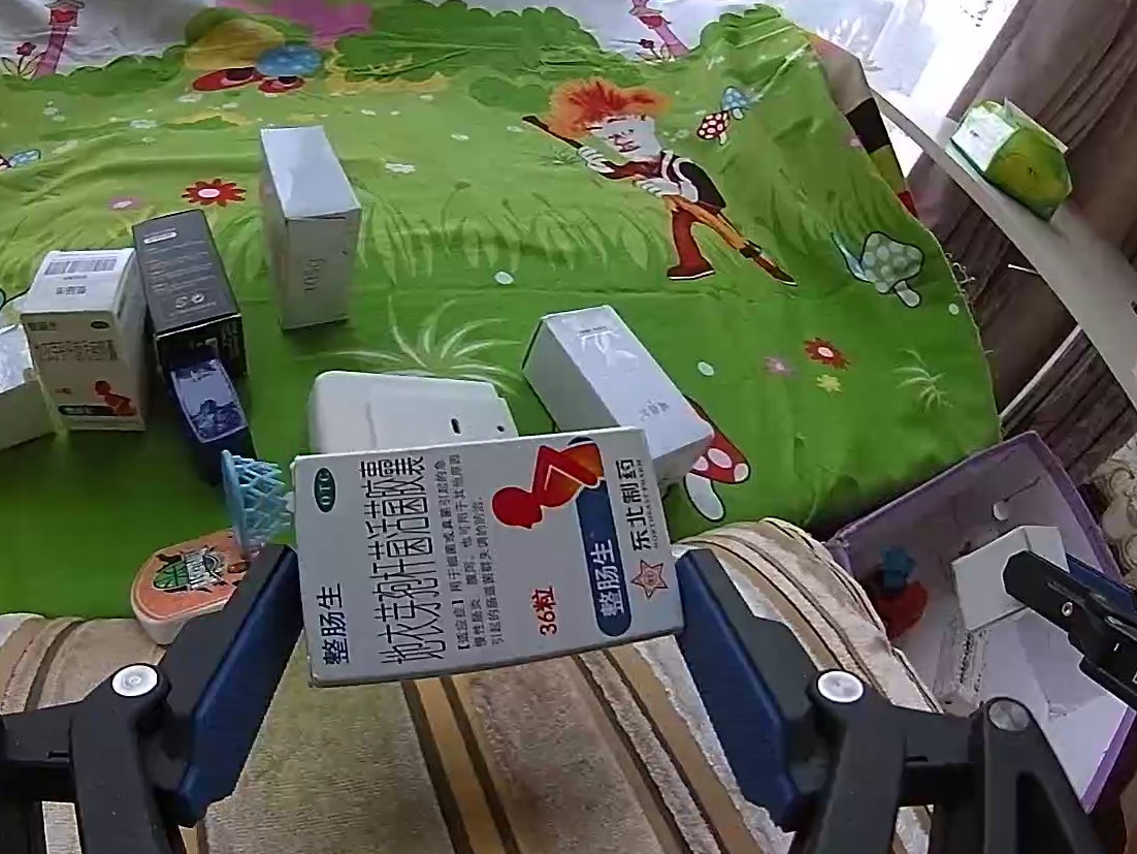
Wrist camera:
1. What's the medicine box located at 470,555's width?
A. 0.4 cm
B. 0.9 cm
C. 3.8 cm
D. 1.8 cm
C. 3.8 cm
2. distance from camera to the tall white box located at 86,303?
A. 3.0 cm
B. 5.6 cm
C. 19.3 cm
D. 10.4 cm
C. 19.3 cm
3. Tell me the distance from the camera to the black box located at 195,317.
A. 5.7 cm
B. 11.7 cm
C. 24.1 cm
C. 24.1 cm
